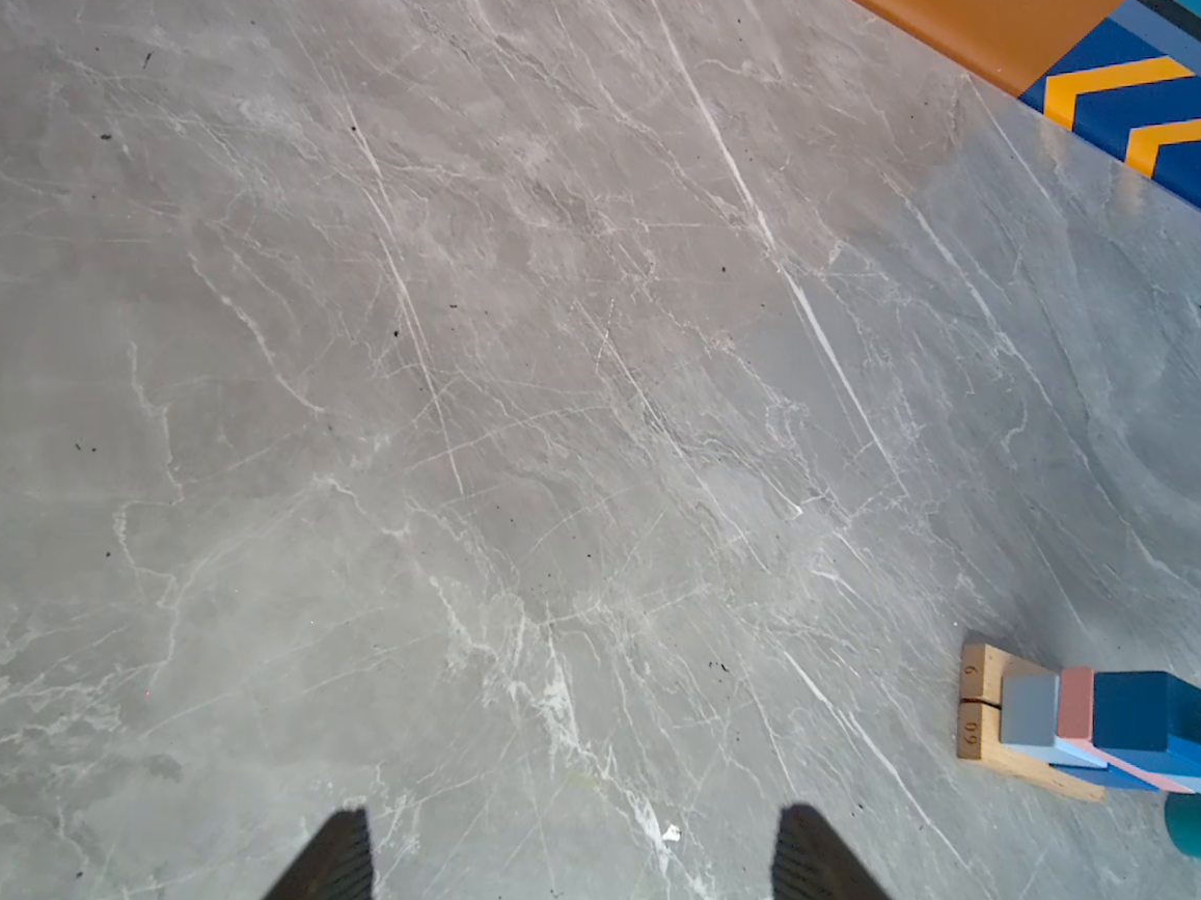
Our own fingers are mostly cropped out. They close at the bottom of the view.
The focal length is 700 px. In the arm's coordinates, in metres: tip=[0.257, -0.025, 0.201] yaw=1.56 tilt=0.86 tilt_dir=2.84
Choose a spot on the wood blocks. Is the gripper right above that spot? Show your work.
Wood blocks: at (1137, 712)
Spot straight below the gripper: (411, 770)
Error right in the picture ≈ 0.272 m
Error up in the picture ≈ 0.017 m
Picture right, in the arm's axes = (cos(yaw), sin(yaw)) = (cos(1.56), sin(1.56)) = (0.011, 1.000)
Picture up, in the arm's axes = (-sin(yaw), cos(yaw)) = (-1.000, 0.011)
Move = error right × picture right + error up × picture up = 0.272 × (0.011, 1.000) + 0.017 × (-1.000, 0.011) = (-0.014, 0.272) m
New position = tip + move = (0.257, -0.025) + (-0.014, 0.272) = (0.243, 0.247) m
Distance to move = √((-0.014)² + 0.272²) = 0.272 m
Lined up (within 0.02 m)? 0.272 ≥ 0.02, so no
